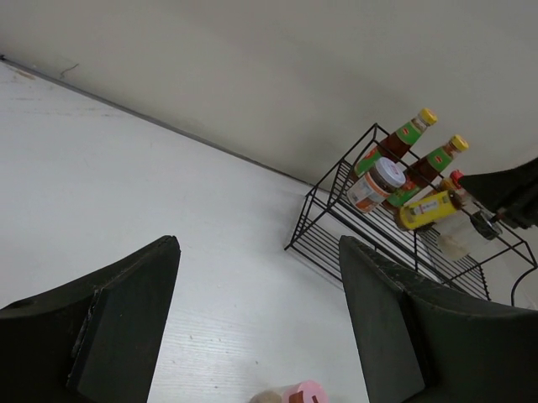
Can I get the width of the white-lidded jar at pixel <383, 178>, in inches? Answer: 2 in
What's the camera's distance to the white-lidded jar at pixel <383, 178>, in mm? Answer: Its depth is about 559 mm.
